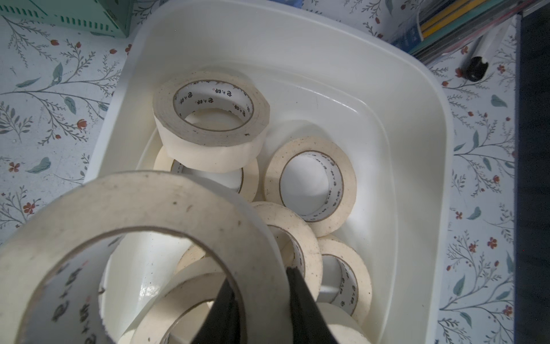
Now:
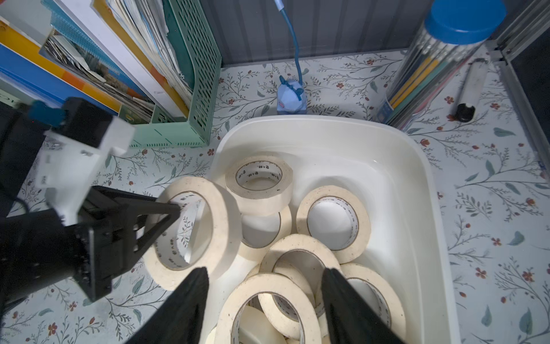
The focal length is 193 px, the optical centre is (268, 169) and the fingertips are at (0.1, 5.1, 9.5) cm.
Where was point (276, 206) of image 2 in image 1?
[240, 159]
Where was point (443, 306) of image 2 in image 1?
[427, 296]
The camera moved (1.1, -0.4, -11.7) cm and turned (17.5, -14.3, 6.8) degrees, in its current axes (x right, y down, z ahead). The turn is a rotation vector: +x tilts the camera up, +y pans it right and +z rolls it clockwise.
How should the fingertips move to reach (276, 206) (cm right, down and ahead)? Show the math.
Same point in image 1: (240, 159)
Lens distortion: small
With the camera's turn undone = (240, 159) rotated by (-17.5, 14.3, -6.8) degrees = (291, 220)
Parallax in x = 291 - 276 = 15 px
Pixels from centre = 291 - 268 = 23 px
Depth = (focal length * move right - pixels from centre * move ahead) / parallax = (193 * 1.1 - 23 * (-11.7)) / 15 = (212.3 - (-269.1)) / 15 = 481.4 / 15 = 32.1 cm
Right of the camera ≈ 1.4 cm
Down from the camera ≈ 5.7 cm
From the fingertips = (right, down, depth) - fingertips = (1.4, 5.7, 32.1) - (0.1, 5.1, 9.5) = (1.3, 0.6, 22.6) cm
If I closed now, would that point be between the fingertips? no
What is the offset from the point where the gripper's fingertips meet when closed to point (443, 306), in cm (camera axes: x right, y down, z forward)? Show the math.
Same point in image 1: (427, 296)
Lens distortion: small
With the camera's turn undone = (427, 296) rotated by (-17.5, 14.3, -6.8) degrees = (668, 451)
Parallax in x = 668 - 443 = 225 px
Pixels from centre = 668 - 268 = 400 px
Depth = (focal length * move right - pixels from centre * move ahead) / parallax = (193 * 1.1 - 400 * (-11.7)) / 225 = (212.3 - (-4680)) / 225 = 4892.3 / 225 = 21.7 cm
Right of the camera ≈ 19.9 cm
Down from the camera ≈ 14.4 cm
From the fingertips = (right, down, depth) - fingertips = (19.9, 14.4, 21.7) - (0.1, 5.1, 9.5) = (19.8, 9.3, 12.2) cm
If I closed now, would that point be between the fingertips? no
